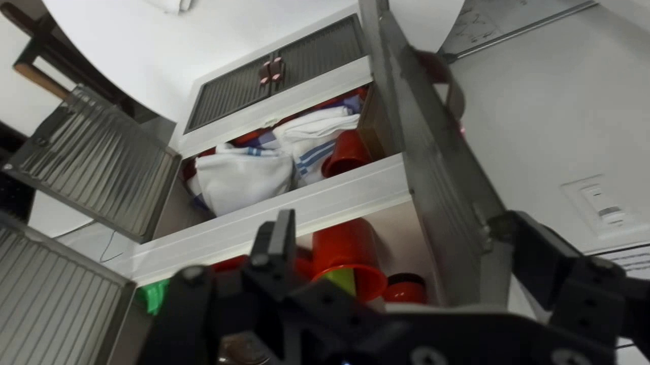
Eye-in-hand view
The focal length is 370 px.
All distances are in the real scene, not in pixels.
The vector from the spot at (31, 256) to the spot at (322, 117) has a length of forty-two centimetres.
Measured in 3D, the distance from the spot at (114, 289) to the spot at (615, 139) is eighty-seven centimetres.
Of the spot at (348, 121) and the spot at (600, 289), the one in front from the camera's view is the spot at (600, 289).
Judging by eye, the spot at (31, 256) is forty centimetres from the camera.
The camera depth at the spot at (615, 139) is sixty-nine centimetres.
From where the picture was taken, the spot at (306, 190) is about forty-five centimetres away.
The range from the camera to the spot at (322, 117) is sixty-one centimetres.
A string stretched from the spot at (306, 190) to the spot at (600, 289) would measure thirty-seven centimetres.
